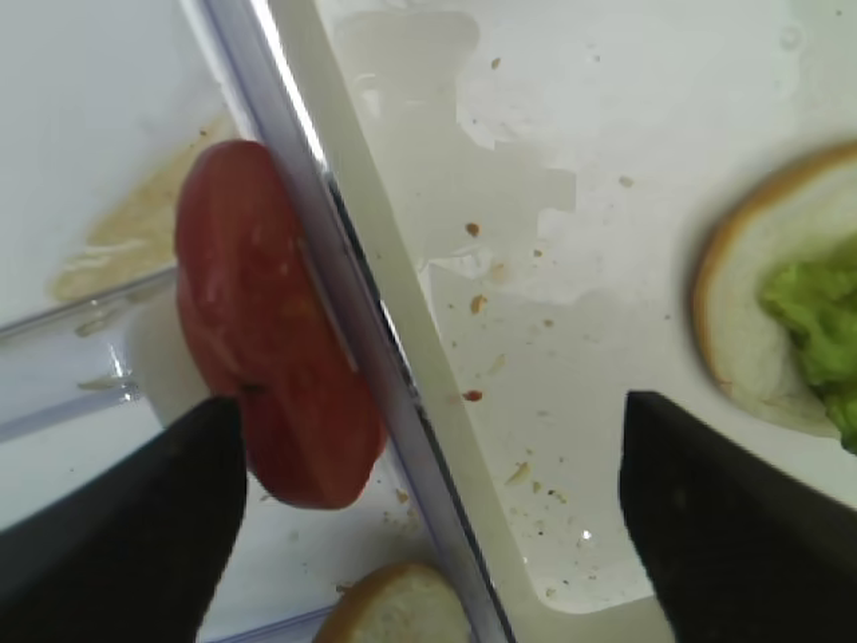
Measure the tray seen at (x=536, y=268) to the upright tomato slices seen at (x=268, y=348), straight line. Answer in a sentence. That's roughly 8.8 centimetres.
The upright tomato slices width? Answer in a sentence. It measures about 3.2 centimetres.
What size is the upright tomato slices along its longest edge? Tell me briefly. 8.7 centimetres end to end.
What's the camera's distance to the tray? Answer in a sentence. Its depth is about 19.5 centimetres.
